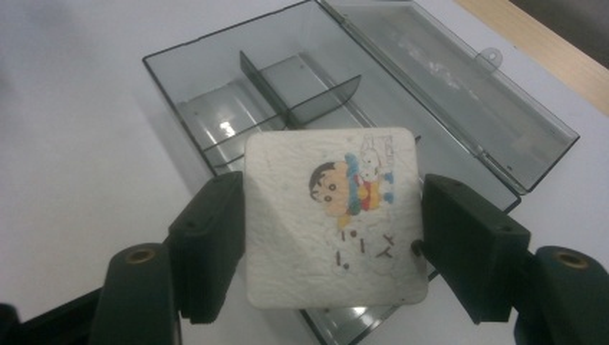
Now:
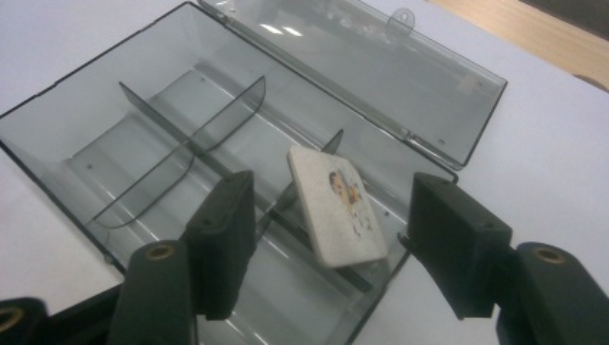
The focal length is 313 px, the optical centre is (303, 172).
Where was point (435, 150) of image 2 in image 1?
[505, 171]
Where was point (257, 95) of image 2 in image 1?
[348, 91]
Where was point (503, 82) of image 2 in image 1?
[575, 136]
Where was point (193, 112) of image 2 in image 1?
[288, 92]
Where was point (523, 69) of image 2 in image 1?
[599, 130]
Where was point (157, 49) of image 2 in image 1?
[277, 32]
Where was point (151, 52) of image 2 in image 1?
[272, 33]
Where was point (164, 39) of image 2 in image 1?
[285, 25]
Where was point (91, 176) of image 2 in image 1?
[196, 121]
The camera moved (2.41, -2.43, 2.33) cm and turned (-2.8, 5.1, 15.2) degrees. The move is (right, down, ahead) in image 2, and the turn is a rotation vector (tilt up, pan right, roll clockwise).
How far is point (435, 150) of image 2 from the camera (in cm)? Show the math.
In image 1: (505, 171)
Lens distortion: small
Without the rotation = (505, 171) rotated by (2.8, -5.1, -15.2) degrees = (460, 109)
Parallax in y = 109 - 150 = -41 px
Pixels from centre = 109 - 172 = -63 px
Depth = (focal length × move down - pixels from centre × move ahead) / parallax = (313 × (-2.43) - (-63) × 2.33) / (-41) = (-760.59 - (-146.79)) / (-41) = -613.8 / (-41) = 15.0 cm
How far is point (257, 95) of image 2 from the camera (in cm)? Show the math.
In image 1: (348, 91)
Lens distortion: small
Without the rotation = (348, 91) rotated by (2.8, -5.1, -15.2) degrees = (296, 70)
Parallax in x = 296 - 257 = 39 px
Pixels from centre = 296 - 303 = -7 px
Depth = (focal length × move right - pixels from centre × move ahead) / parallax = (313 × 2.41 - (-7) × 2.33) / 39 = (754.33 - (-16.31)) / 39 = 770.64 / 39 = 19.8 cm
